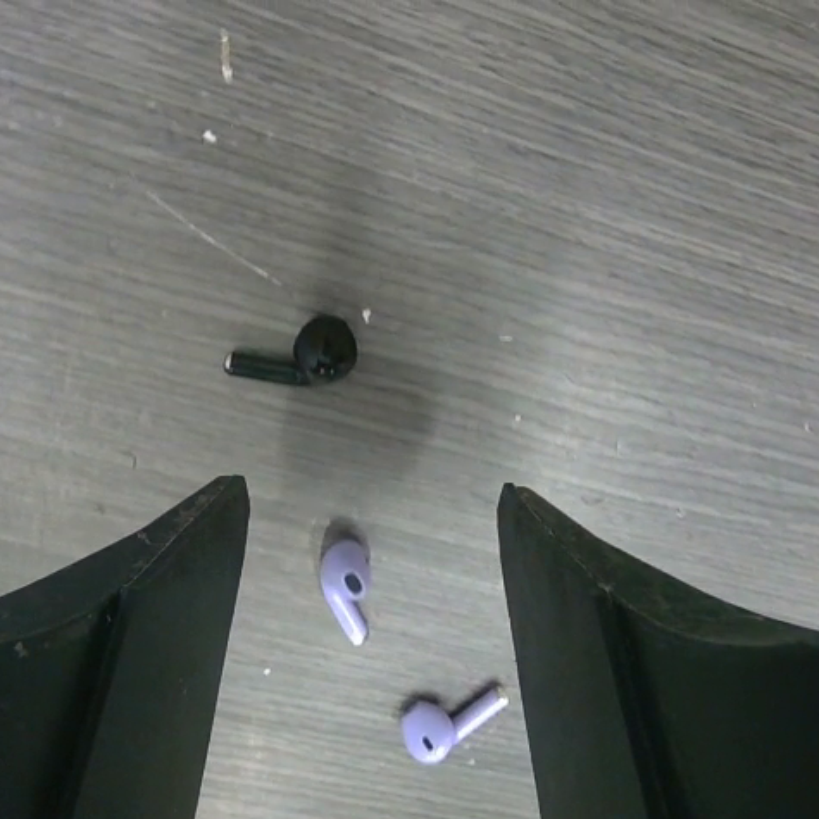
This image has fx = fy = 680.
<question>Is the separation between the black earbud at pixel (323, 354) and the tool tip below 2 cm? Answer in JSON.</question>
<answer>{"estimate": false}</answer>
